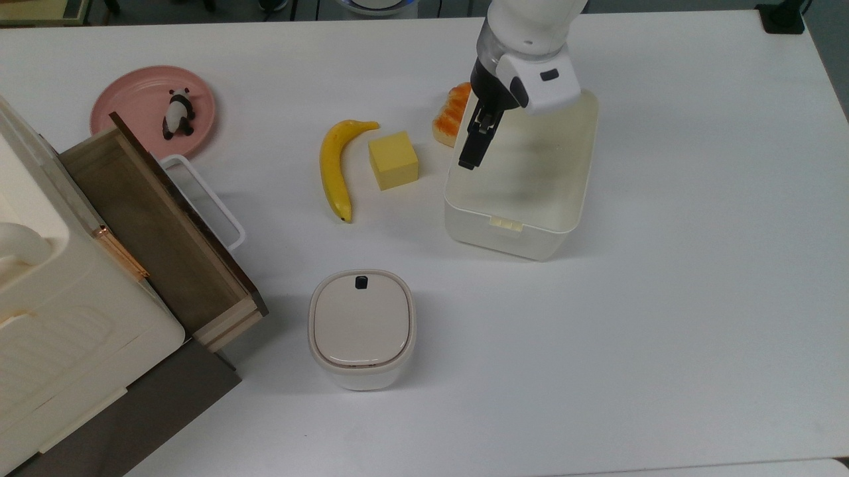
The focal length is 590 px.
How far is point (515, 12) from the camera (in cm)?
57.0
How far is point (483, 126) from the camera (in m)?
0.70
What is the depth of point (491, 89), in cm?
67.3
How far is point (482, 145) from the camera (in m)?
0.71
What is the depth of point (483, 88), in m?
0.68
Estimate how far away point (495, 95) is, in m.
0.68
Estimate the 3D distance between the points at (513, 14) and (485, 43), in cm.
6.0
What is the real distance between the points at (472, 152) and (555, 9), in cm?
22.6
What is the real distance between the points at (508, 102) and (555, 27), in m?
0.12
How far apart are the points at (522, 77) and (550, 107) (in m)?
0.04
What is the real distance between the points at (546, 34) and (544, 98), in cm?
6.3
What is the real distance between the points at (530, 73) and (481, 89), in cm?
8.4
